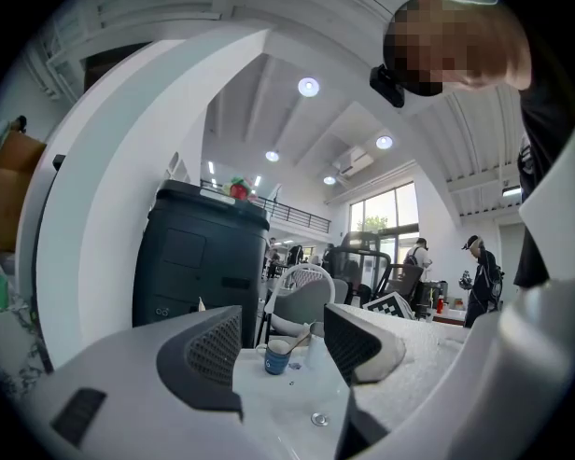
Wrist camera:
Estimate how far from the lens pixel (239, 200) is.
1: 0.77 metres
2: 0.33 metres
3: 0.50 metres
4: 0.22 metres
3: 0.50 metres
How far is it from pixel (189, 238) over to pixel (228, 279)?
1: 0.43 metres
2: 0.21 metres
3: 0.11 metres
2: 0.21 metres
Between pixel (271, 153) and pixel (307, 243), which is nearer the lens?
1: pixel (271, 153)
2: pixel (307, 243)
1: pixel (271, 153)
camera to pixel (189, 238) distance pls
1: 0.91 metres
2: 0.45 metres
2: 0.45 metres
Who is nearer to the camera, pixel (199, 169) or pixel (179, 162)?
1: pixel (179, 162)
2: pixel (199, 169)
1: pixel (179, 162)
